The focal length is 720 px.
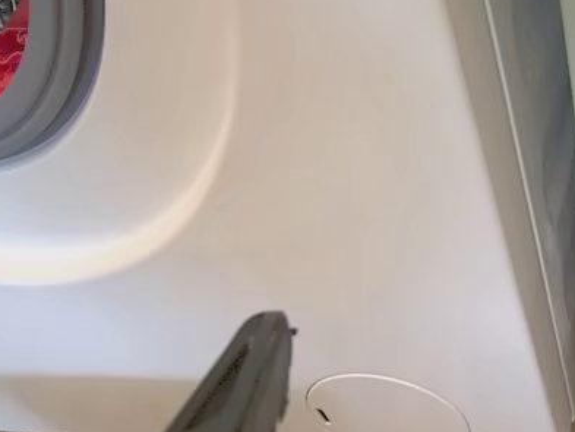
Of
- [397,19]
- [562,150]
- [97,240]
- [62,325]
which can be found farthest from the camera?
[62,325]

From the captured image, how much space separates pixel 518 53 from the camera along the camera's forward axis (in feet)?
0.858

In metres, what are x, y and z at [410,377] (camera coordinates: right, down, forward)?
(0.075, 0.099, 0.429)

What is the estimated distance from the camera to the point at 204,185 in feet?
1.191

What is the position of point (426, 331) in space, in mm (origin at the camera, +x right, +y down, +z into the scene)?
(77, 65, 389)

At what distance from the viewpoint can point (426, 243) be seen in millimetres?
337

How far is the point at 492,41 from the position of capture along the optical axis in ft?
0.845

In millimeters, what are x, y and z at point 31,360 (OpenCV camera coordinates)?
(-188, 110, 582)

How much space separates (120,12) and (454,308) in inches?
8.37

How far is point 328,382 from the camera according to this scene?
462 mm

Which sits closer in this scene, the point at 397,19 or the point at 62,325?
the point at 397,19

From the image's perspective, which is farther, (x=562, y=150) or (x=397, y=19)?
(x=562, y=150)

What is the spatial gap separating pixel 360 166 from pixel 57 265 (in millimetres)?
239

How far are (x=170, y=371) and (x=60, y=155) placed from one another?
0.184m

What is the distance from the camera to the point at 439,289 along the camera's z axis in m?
0.358

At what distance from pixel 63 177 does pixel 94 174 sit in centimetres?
2.2

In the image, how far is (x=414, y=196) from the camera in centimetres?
31.6

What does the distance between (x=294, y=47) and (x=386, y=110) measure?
0.144 feet

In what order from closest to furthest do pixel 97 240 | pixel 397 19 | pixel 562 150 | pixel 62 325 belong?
pixel 397 19, pixel 562 150, pixel 97 240, pixel 62 325

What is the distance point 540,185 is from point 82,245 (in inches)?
11.03

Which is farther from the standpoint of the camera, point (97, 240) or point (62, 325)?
point (62, 325)

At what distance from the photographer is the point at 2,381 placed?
0.631 m

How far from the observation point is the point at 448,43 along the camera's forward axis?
25.5cm
